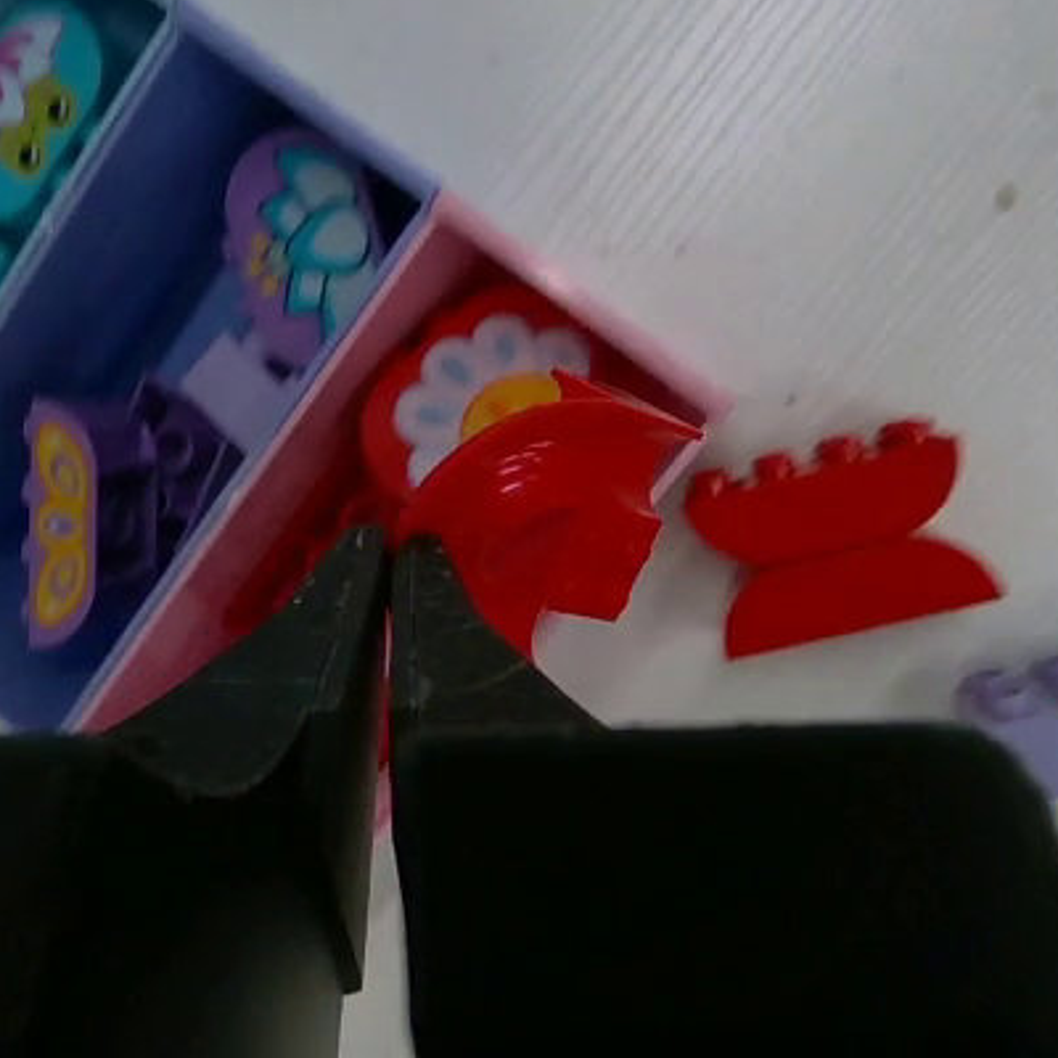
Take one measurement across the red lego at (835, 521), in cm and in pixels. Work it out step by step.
True size ~ 4.3 cm
Edges: (817, 447), (862, 627)
Size in pixels = sqrt((862 - 817)**2 + (627 - 447)**2) = 186 px
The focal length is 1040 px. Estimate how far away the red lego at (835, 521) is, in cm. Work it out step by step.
Distance = focal length * true size / size in pixels = 1040 * 4.3 / 186 = 24.0 cm
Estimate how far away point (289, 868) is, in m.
0.064
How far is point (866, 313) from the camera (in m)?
0.263
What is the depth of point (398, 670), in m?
0.092
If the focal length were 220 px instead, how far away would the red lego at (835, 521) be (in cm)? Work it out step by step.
Distance = focal length * true size / size in pixels = 220 * 4.3 / 186 = 5.1 cm
